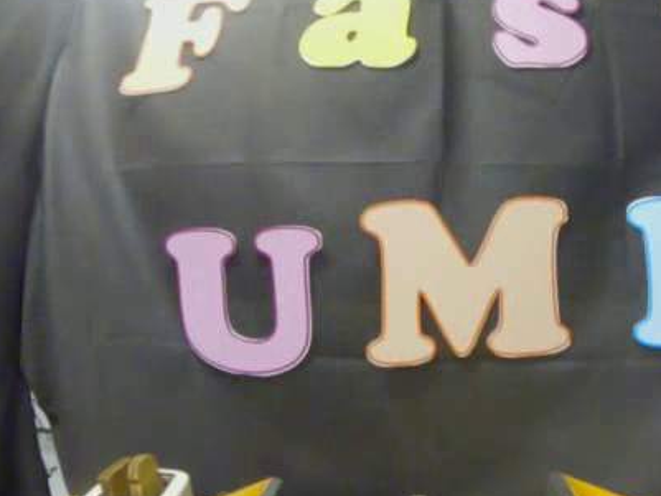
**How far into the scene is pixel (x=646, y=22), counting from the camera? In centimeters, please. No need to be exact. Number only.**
94

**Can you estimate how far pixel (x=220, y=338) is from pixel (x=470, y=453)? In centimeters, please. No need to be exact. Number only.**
52

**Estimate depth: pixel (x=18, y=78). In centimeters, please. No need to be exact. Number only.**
109

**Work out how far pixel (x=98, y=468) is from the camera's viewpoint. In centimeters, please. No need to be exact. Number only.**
100

